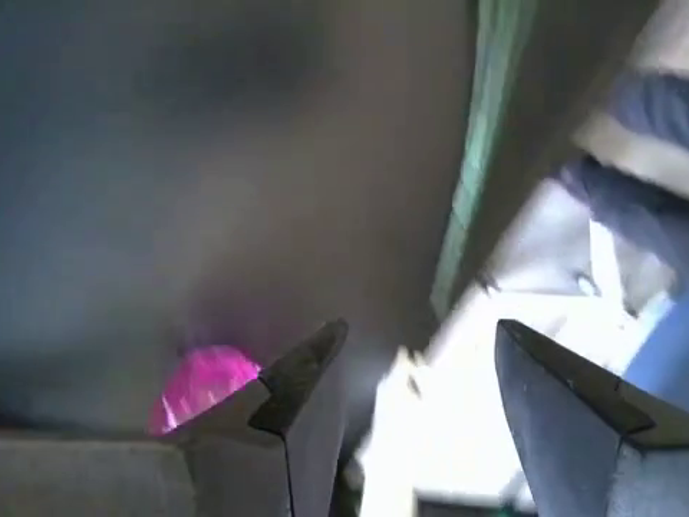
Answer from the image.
[INFO] camera depth of the spot at (528, 287): 133.8 cm
[INFO] shallower of the spot at (260, 302) and the spot at (191, 56): The spot at (191, 56)
[INFO] camera range to the spot at (175, 219): 21.2 cm
[INFO] spatial distance the spot at (260, 302) to the spot at (36, 424): 12.7 cm
[INFO] the spot at (483, 86)–the spot at (131, 135) distance: 15.5 cm
[INFO] camera-to-spot at (36, 424) distance: 24.5 cm
[INFO] estimated 3D distance, the spot at (191, 56) to the spot at (175, 219): 6.8 cm
[INFO] the spot at (131, 135) z distance from camera: 19.2 cm
